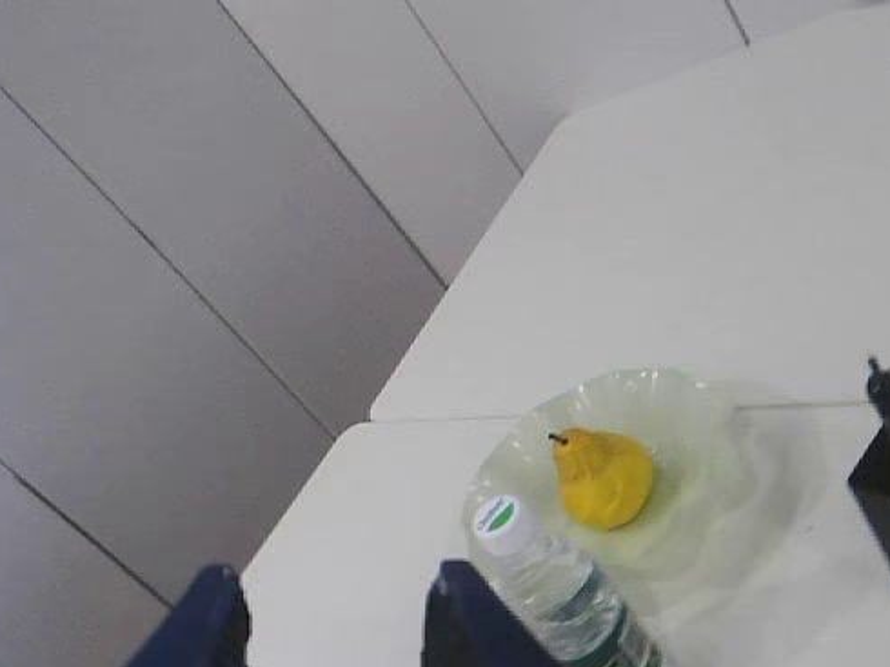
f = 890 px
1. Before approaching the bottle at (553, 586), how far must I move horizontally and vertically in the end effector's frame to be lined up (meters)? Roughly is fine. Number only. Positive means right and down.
+0.13, +0.23
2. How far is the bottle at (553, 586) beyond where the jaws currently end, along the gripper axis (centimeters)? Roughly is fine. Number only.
31
